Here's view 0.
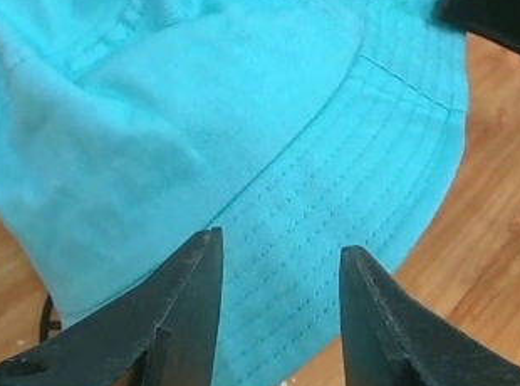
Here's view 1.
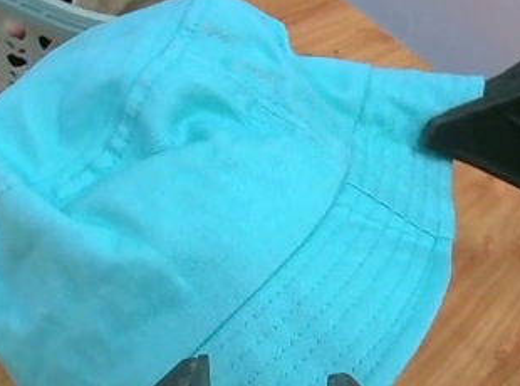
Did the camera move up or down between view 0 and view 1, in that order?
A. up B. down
A

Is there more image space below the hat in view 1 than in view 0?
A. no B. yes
A

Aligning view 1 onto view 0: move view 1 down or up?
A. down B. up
B

